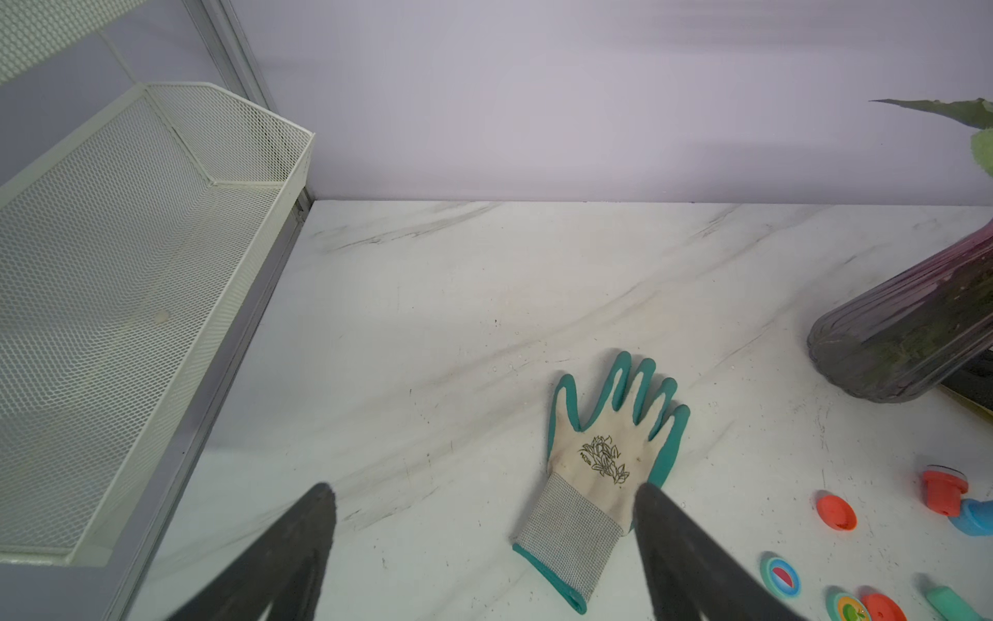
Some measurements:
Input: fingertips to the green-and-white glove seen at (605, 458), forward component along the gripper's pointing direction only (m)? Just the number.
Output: 0.176
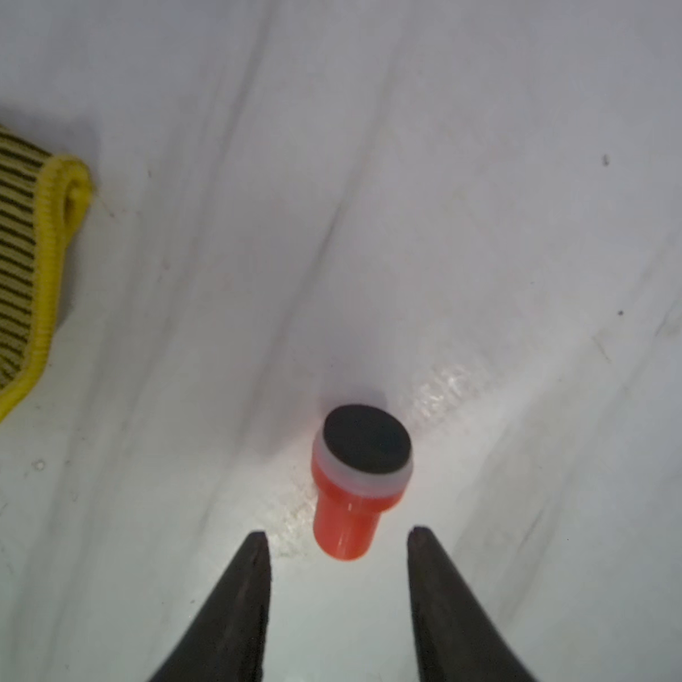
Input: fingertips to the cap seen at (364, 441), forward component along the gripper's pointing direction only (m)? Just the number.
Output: 0.016
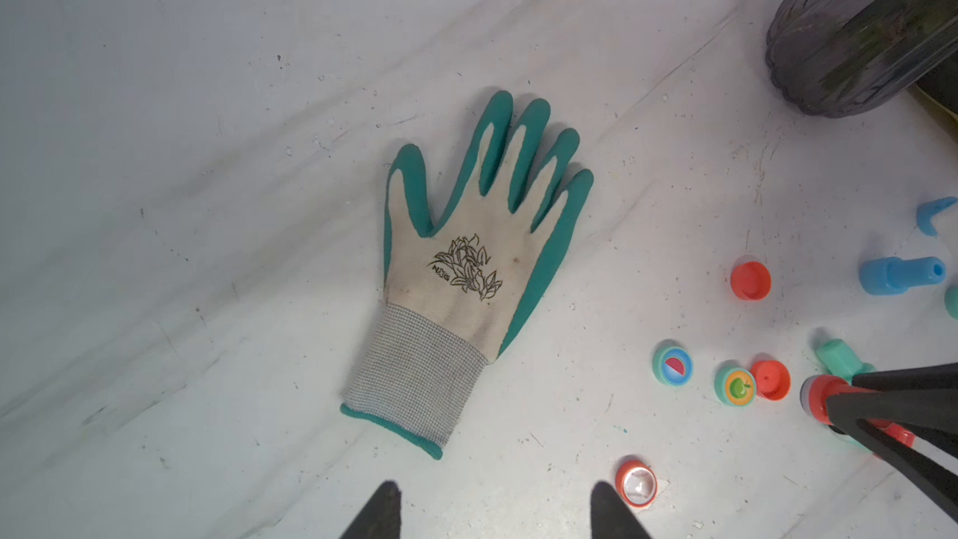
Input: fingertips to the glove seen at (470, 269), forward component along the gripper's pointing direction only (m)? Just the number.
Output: 0.166
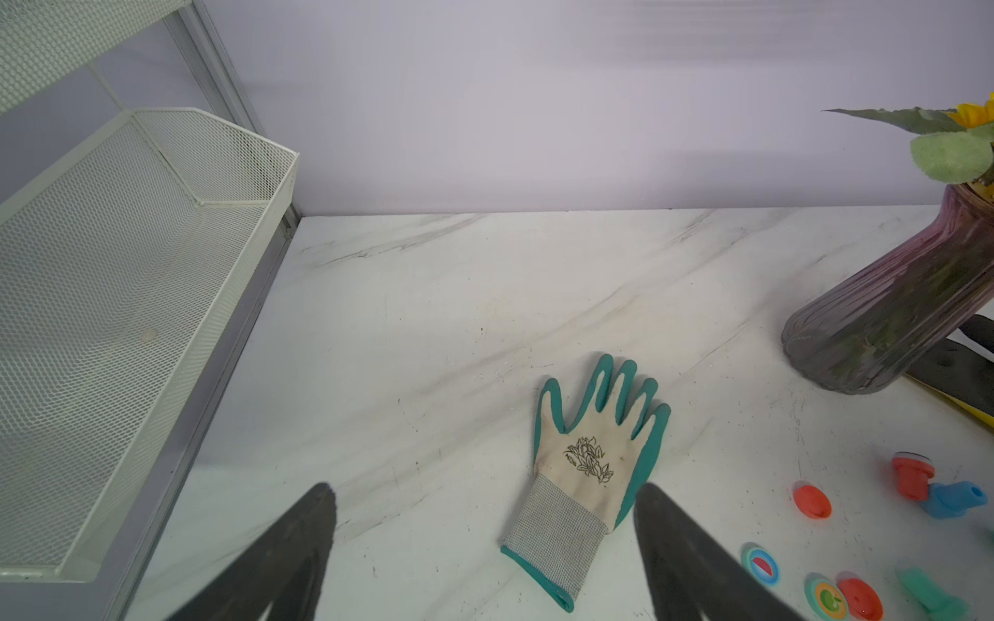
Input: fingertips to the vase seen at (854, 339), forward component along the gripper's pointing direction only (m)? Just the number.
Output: 0.234
